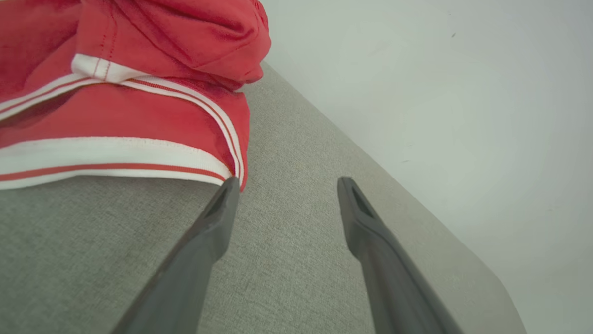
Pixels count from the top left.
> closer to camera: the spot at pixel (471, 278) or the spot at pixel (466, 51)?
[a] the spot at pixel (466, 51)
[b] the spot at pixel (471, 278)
b
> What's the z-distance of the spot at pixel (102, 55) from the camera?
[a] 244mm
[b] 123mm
b
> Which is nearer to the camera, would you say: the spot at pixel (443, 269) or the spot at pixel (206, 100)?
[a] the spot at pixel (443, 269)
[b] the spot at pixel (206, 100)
b
